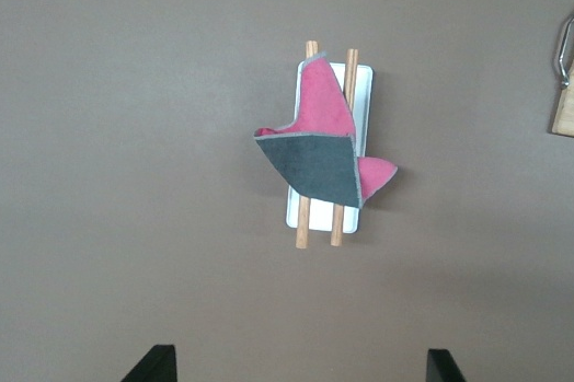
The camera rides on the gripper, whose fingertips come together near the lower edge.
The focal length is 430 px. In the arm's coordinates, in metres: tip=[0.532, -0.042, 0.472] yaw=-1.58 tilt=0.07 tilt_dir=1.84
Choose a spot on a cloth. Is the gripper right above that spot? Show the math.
Cloth: pixel (321, 153)
Spot straight below the gripper: (343, 226)
Offset right in the picture ≈ -0.023 m
Offset up in the picture ≈ 0.094 m
Picture right, in the arm's axes = (cos(yaw), sin(yaw)) = (cos(-1.58), sin(-1.58)) = (-0.009, -1.000)
Picture up, in the arm's axes = (-sin(yaw), cos(yaw)) = (1.000, -0.009)
Move = offset right × picture right + offset up × picture up = -0.023 × (-0.009, -1.000) + 0.094 × (1.000, -0.009) = (0.094, 0.022) m
New position = tip + move = (0.532, -0.042) + (0.094, 0.022) = (0.626, -0.020) m
Length of the move = √(0.094² + 0.022²) = 0.097 m
Lined up (within 0.02 m)? 0.097 ≥ 0.02, so no
